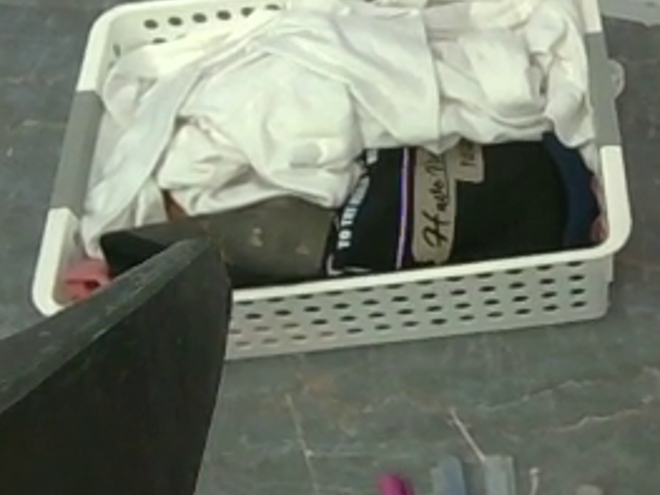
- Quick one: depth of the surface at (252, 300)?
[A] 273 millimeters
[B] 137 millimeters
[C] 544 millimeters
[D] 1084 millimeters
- C
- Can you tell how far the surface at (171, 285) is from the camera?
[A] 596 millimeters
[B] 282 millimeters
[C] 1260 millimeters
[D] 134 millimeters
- D
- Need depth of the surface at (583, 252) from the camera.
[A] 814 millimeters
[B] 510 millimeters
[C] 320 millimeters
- B
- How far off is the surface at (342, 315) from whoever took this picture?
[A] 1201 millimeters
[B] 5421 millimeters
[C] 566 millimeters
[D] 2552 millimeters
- C
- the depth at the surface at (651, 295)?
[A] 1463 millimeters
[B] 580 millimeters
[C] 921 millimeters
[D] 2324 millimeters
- B
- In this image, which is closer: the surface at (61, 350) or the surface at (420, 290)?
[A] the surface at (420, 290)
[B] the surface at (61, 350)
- B
